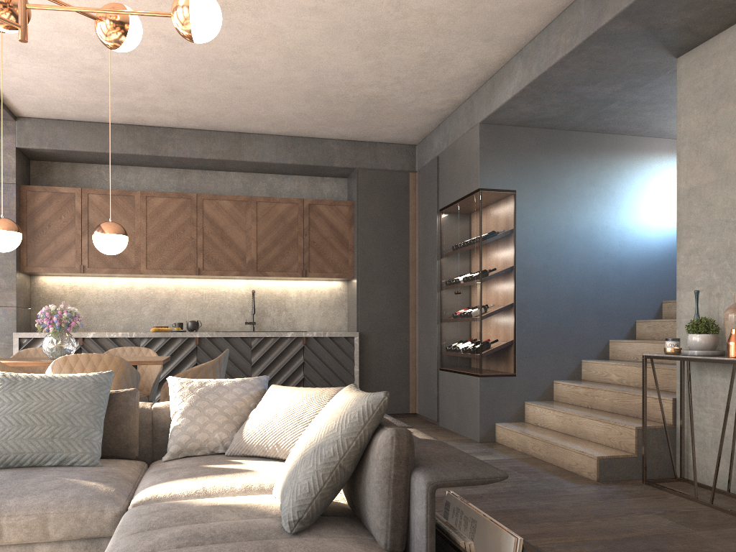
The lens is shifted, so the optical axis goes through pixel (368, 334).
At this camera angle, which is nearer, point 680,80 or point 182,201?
point 680,80

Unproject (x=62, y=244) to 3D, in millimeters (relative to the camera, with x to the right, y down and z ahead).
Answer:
(-3084, -909, 6402)

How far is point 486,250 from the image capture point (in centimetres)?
549

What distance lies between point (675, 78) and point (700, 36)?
0.67 metres

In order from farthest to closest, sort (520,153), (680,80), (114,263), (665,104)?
(114,263)
(520,153)
(665,104)
(680,80)

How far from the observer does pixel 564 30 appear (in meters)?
4.13

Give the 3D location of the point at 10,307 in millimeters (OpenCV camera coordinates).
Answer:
(-3472, -254, 6163)

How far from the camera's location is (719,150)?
12.6ft

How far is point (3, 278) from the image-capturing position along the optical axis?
6.15m

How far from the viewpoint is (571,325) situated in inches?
224

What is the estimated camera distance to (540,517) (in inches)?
130

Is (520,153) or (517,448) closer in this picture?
(517,448)

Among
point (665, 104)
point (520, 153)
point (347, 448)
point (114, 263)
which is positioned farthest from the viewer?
point (114, 263)

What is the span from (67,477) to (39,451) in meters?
0.27

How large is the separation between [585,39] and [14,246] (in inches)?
157

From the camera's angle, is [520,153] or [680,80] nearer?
[680,80]

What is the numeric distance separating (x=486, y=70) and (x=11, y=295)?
4864 mm

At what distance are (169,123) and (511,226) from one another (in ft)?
11.7

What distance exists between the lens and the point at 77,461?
8.98 feet

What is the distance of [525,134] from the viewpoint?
5.57 meters

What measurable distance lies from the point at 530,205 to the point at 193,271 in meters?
3.49

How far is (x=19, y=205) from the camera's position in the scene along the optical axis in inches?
247

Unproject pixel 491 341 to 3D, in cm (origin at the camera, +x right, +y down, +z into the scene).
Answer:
(107, 6, 550)
